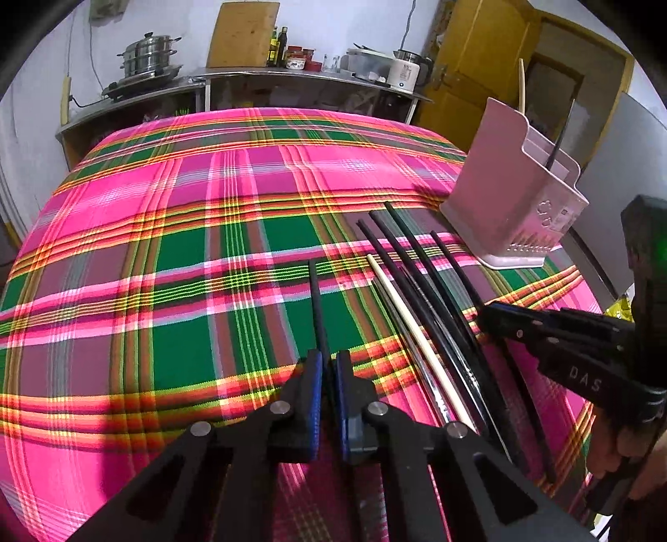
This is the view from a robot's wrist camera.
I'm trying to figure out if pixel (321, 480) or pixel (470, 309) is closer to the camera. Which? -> pixel (321, 480)
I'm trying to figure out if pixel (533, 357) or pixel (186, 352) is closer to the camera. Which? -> pixel (186, 352)
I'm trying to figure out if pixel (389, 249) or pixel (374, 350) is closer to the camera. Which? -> pixel (374, 350)
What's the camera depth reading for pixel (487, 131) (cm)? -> 16.8
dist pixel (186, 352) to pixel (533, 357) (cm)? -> 24.3
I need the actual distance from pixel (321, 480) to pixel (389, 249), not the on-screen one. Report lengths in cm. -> 16.0
